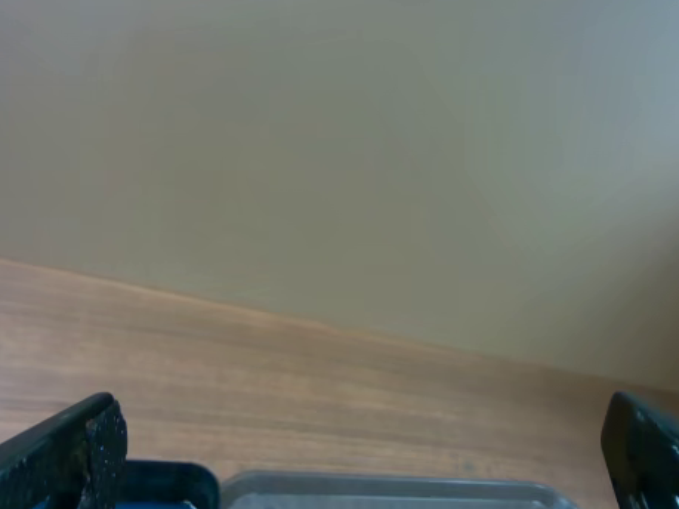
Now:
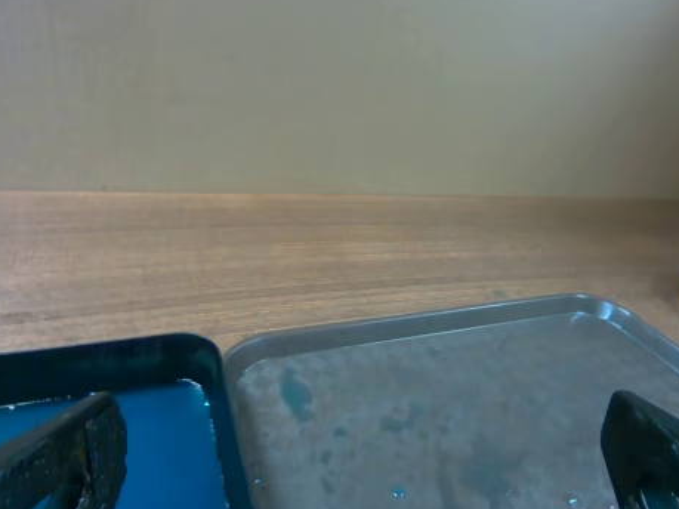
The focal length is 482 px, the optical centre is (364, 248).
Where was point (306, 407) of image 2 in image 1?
out of view
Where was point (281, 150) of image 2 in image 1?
[311, 285]
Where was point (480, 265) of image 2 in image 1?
[459, 432]
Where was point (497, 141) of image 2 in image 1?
[501, 311]
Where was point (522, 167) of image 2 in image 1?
[521, 337]
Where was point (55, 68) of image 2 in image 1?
[148, 193]
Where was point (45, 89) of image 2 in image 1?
[135, 206]
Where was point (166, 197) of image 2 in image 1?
[204, 306]
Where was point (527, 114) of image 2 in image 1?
[532, 293]
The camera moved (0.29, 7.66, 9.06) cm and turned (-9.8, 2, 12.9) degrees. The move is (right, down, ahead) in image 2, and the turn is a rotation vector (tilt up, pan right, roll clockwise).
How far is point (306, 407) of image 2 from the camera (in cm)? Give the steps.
Same point in image 1: out of view, so can't triangulate
Estimated depth ≈ 32.4 cm
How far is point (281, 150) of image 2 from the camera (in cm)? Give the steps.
Same point in image 1: (311, 285)
Lens distortion: small
Without the rotation = (311, 285) rotated by (9.8, -2, -12.9) degrees = (294, 216)
Disparity in y = 216 - 150 = 66 px
Pixels from centre = 216 - 248 = -32 px
Depth = (focal length × move down - pixels from centre × move ahead) / disparity = (482 × 7.66 - (-32) × 9.06) / 66 = (3692.12 - (-289.92)) / 66 = 3982.04 / 66 = 60.3 cm
